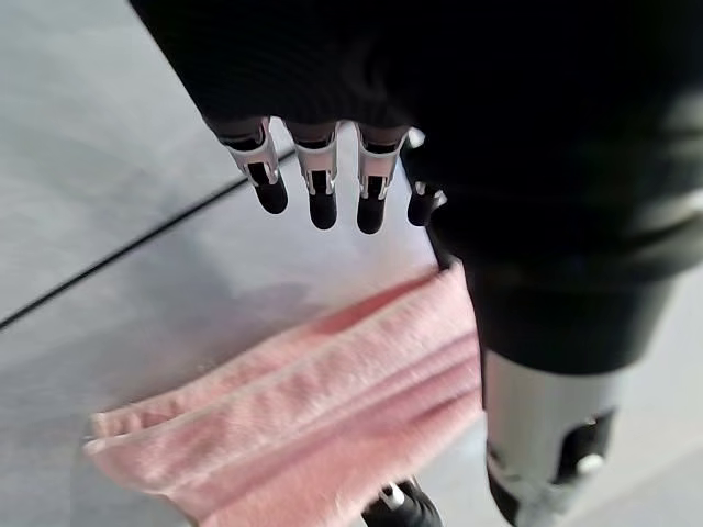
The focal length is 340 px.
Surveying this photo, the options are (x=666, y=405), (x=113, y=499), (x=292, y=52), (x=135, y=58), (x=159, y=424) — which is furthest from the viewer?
(x=666, y=405)

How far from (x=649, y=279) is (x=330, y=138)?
0.11m

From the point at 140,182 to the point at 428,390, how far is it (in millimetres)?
315

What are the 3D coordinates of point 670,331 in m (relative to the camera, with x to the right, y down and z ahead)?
(0.509, 0.076, 0.567)

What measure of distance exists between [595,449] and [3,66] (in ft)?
1.18

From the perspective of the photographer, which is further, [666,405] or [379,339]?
[666,405]

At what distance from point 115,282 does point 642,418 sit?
0.87 meters

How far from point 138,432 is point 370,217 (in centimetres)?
26.9

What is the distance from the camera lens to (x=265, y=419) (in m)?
0.30

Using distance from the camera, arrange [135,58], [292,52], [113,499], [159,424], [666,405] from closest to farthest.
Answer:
[292,52] → [135,58] → [159,424] → [113,499] → [666,405]

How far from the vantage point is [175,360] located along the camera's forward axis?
338 mm

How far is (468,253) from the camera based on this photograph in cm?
7.7

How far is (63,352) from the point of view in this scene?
0.30m

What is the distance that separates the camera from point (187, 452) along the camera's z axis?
0.958ft

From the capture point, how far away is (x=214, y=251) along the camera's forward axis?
30.6 centimetres

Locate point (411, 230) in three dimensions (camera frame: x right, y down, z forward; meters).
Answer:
(0.054, -0.056, 0.356)

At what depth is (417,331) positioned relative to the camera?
0.32 meters

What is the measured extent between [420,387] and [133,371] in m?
0.28

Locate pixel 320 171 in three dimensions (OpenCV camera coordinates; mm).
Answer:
(-17, -48, 149)

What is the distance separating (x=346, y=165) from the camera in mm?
309

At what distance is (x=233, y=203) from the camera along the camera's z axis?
294 mm

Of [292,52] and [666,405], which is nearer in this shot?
[292,52]
